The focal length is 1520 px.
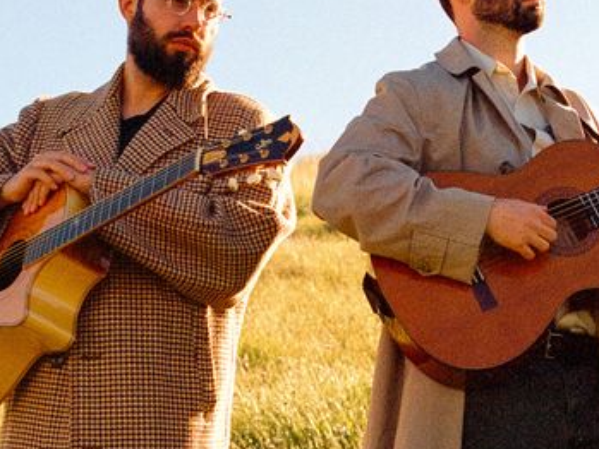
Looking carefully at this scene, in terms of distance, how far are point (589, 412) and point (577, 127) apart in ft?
2.60

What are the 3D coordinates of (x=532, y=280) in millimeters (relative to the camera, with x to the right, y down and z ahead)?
(567, 134, 3709)

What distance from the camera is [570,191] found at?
3.83 meters

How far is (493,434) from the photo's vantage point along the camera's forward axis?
12.1 feet

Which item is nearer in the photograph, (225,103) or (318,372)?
(225,103)

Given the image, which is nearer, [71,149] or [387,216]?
[387,216]

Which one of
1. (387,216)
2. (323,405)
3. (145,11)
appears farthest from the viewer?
(323,405)

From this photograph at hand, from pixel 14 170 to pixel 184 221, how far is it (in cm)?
98

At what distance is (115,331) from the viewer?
4238 millimetres

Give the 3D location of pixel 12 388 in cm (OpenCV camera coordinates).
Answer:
(-83, 47, 441)

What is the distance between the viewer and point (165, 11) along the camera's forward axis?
4.29 m

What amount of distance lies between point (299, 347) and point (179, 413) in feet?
23.5

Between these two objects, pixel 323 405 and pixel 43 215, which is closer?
pixel 43 215

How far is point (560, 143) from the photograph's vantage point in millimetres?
3846

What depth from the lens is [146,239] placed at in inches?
164

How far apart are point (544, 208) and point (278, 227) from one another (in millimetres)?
855

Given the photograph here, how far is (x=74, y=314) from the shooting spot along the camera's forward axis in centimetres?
421

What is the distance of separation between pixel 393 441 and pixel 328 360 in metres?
6.98

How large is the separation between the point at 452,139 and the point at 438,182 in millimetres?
189

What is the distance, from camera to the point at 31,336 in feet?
13.9

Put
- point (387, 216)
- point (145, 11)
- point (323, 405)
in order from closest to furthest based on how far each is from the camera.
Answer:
point (387, 216) < point (145, 11) < point (323, 405)

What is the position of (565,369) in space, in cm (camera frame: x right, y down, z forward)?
(65, 35, 374)

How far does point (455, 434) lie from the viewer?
12.1 ft
